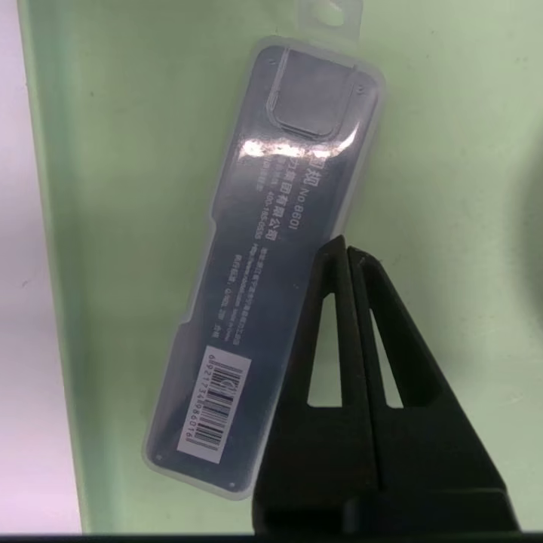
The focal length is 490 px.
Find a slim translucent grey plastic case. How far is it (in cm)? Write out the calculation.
Location: (314, 93)
Edge pixels: (203, 488), (325, 51)
Span in the image = sqrt((325 - 203)^2 + (488 - 51)^2) = 454 px
Actual span ≈ 13.2 cm
Distance = focal length * actual span / span in the image = 490 * 13.2 / 454 = 14.2 cm
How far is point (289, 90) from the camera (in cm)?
13.4
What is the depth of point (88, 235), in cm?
14.8
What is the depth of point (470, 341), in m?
0.141
